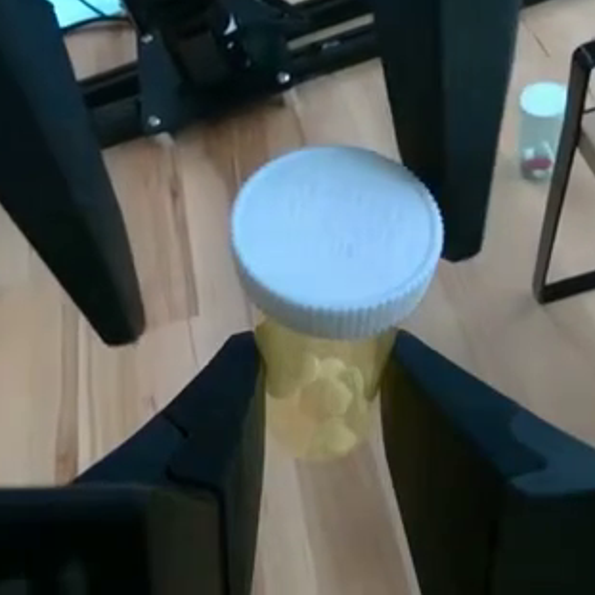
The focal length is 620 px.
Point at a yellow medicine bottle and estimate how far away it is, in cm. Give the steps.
Position in the image: (337, 219)
Edge pixels: (263, 314), (428, 281)
Apparent size = √((428 − 263)² + (314 − 281)²) = 168 px
Real size ≈ 2.0 cm
Depth = focal length × real size ÷ apparent size = 620 × 2.0 ÷ 168 = 7.4 cm
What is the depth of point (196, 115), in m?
0.481
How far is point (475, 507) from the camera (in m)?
0.066
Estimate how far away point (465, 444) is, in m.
0.067
